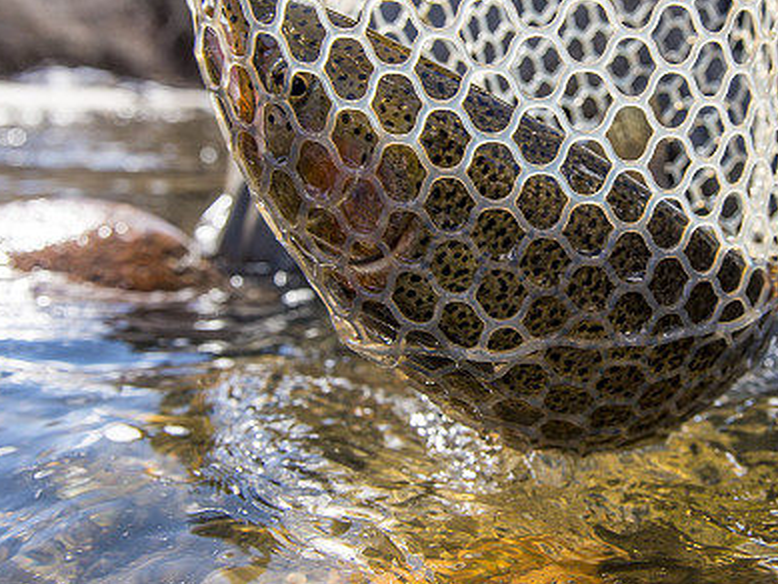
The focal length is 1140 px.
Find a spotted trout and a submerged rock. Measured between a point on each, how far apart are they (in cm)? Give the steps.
Spotted trout: at (479, 235), depth: about 62.9 cm
Submerged rock: at (67, 247), depth: about 128.8 cm
Gap across the image: about 50.7 cm
Depth gap = 128.8 - 62.9 = 65.9 cm
Total distance = sqrt(gap across the image^2 + depth gap^2) = sqrt(50.7^2 + 65.9^2) = 83.1 cm
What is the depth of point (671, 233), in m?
0.67
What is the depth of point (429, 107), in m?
0.62
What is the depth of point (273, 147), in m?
0.62
